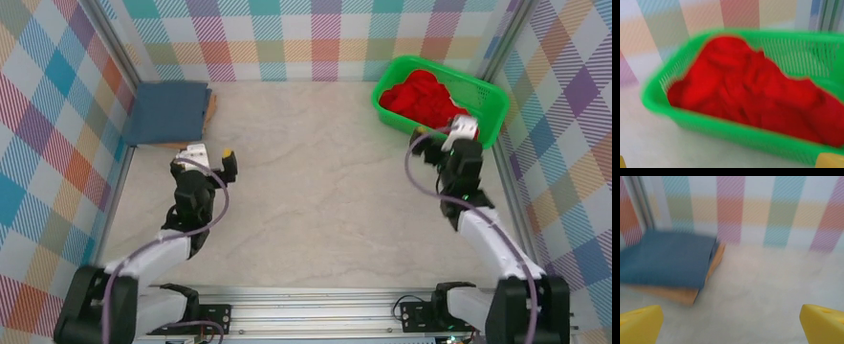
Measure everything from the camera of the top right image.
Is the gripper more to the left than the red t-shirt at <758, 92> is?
yes
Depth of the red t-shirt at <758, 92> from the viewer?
11.5in
